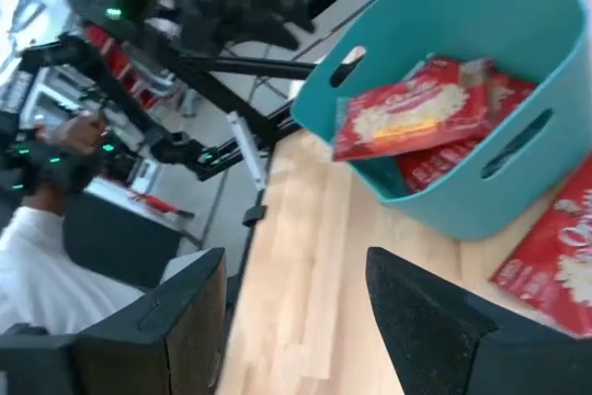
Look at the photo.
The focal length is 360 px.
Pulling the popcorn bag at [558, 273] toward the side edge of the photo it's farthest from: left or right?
Left.
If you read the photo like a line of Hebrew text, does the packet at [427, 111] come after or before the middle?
Before.
